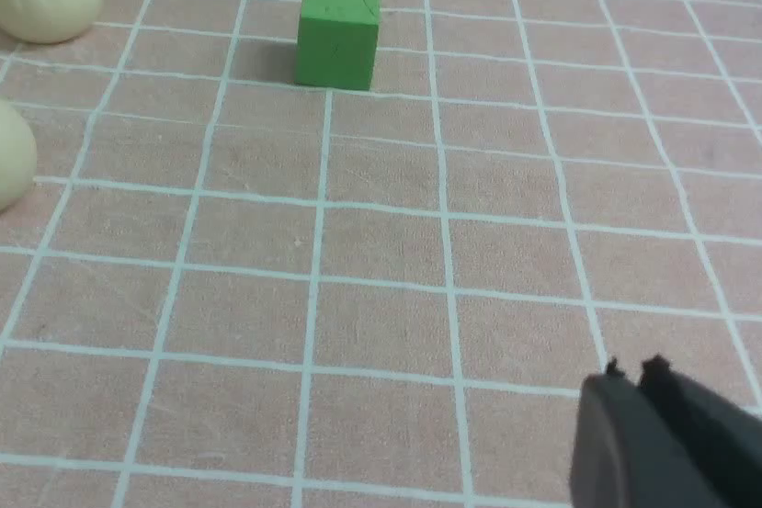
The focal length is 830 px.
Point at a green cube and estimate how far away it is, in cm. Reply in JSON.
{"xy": [342, 6], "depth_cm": 37.0}
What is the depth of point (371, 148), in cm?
35.3
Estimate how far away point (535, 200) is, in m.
0.334
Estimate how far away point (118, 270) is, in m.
0.296
